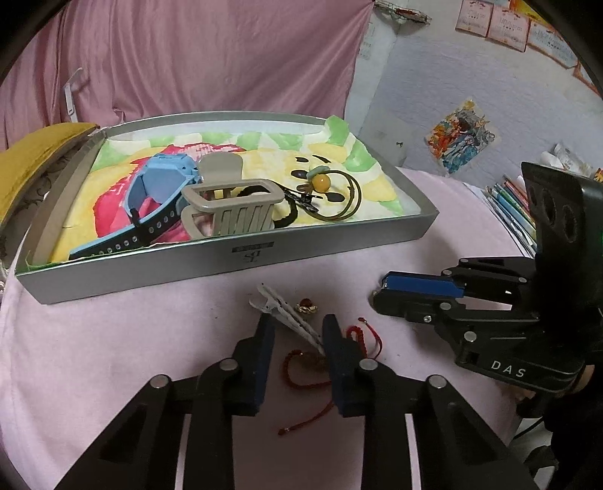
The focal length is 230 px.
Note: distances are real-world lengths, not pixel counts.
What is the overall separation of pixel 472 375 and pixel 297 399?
143 mm

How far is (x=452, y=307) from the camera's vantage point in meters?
0.108

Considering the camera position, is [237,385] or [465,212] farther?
[465,212]

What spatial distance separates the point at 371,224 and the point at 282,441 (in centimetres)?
14.2

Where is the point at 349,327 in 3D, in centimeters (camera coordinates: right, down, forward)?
(3.2, 4.0, 13.8)

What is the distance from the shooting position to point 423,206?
209 mm

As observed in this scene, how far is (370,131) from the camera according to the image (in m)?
1.266

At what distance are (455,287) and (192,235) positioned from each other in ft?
0.555

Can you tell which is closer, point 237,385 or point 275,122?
point 237,385

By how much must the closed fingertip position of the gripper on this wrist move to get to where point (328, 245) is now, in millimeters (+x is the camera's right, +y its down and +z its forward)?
(21, -46, 25)

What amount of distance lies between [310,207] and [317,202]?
1.4 cm

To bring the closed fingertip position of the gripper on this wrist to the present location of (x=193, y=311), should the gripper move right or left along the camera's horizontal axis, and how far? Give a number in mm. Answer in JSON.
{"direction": "left", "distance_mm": 59}

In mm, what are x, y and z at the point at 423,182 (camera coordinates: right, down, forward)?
(208, -132, 328)

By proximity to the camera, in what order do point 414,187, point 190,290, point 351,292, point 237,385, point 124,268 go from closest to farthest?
point 237,385, point 124,268, point 190,290, point 351,292, point 414,187

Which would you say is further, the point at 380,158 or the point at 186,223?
the point at 380,158

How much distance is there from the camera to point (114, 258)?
0.287 ft

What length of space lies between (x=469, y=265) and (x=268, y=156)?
9.10 inches

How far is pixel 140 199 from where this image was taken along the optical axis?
0.141 meters

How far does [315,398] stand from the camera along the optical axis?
4.17 inches

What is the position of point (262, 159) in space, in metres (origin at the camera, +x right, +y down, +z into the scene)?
(-0.039, -0.114, 0.238)

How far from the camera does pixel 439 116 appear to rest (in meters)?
0.800

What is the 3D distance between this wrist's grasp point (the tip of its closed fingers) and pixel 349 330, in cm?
3.3

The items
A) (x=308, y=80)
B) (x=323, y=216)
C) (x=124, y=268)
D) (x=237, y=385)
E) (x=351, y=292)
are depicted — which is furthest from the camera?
(x=308, y=80)

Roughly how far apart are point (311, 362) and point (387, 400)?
0.067m

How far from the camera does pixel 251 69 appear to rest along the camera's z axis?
0.826 m

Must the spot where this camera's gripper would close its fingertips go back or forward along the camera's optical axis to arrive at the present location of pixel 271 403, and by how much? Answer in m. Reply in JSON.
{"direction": "back", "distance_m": 0.030}

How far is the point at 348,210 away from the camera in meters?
0.207
